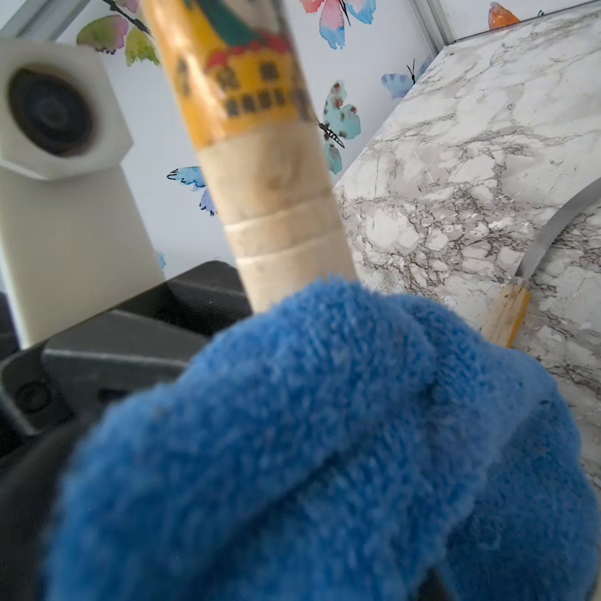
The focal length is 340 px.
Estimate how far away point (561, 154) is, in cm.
32.6
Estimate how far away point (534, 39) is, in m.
0.452
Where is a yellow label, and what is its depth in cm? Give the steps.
Location: (224, 44)
Opposite edges: (169, 79), (289, 41)
Span in pixels = sqrt((289 - 169)^2 + (79 - 41)^2) = 126 px
True span: about 1.9 cm
Distance = focal length * true span / span in pixels = 340 * 1.9 / 126 = 5.1 cm
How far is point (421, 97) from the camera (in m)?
0.561
